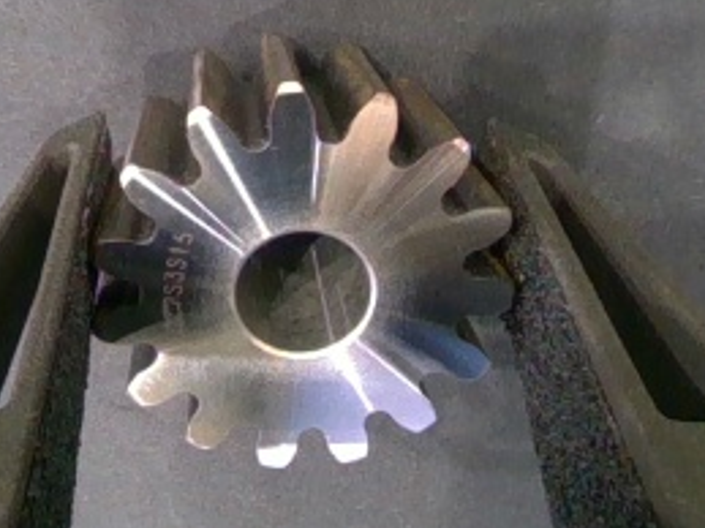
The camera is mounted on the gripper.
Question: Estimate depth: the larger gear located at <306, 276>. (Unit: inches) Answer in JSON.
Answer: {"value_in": 4.4}

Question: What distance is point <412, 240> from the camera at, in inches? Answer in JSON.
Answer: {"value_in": 4.2}

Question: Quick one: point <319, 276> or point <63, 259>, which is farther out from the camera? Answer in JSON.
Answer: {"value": "point <319, 276>"}

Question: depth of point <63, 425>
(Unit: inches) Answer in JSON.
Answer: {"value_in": 3.3}

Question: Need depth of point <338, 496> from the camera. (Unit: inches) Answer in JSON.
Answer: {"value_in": 6.8}

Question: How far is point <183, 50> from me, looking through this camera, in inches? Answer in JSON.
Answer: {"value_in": 4.9}

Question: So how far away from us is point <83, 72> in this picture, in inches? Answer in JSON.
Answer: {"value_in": 5.0}

